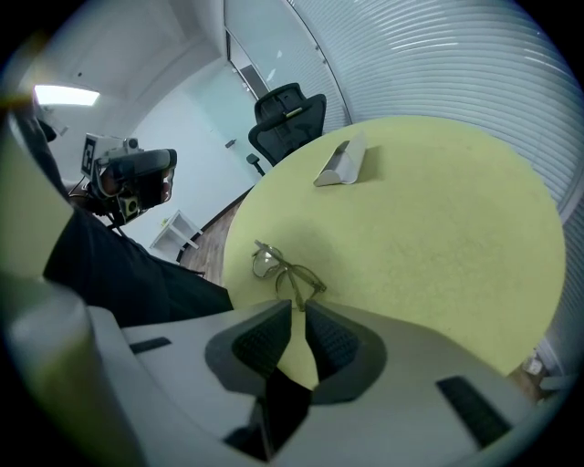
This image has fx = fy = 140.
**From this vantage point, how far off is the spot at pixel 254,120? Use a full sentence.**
Seen from the camera, the spot at pixel 254,120 lies at a depth of 198.1cm.

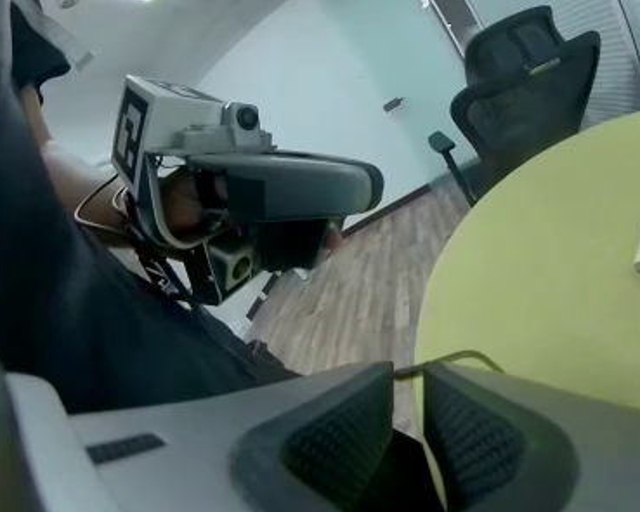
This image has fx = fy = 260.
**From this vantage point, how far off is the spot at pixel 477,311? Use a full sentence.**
Seen from the camera, the spot at pixel 477,311 lies at a depth of 25.8cm.

